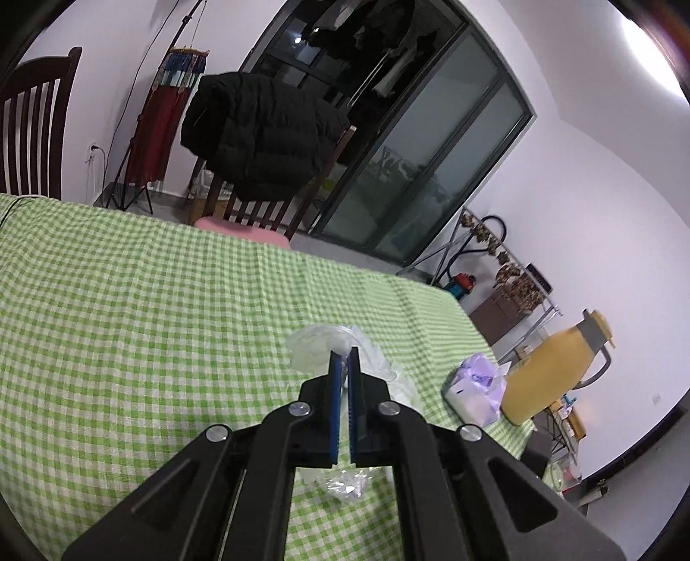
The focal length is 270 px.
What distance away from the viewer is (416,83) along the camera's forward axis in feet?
4.465

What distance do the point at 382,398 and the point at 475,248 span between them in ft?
9.471

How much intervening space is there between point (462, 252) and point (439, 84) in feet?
5.777

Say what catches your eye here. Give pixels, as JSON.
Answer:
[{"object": "plastic glove", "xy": [317, 345]}]

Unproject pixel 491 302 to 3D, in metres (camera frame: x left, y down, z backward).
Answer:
(-1.313, 0.097, -2.081)

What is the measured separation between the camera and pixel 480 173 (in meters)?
2.166

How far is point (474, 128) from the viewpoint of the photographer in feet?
5.791

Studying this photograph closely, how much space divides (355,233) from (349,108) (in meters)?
1.593

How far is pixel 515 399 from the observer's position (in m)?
0.450

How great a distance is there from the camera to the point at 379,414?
0.079 m

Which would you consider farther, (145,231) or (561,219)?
(561,219)

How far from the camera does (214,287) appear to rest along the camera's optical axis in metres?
0.297

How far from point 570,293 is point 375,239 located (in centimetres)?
196.1

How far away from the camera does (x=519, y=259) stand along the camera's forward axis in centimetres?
219.6

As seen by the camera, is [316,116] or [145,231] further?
[316,116]

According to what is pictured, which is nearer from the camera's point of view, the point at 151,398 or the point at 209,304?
the point at 151,398

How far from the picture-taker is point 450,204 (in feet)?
7.888

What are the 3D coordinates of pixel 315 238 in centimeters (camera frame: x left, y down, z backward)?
(22.2, -43.9, -217.0)
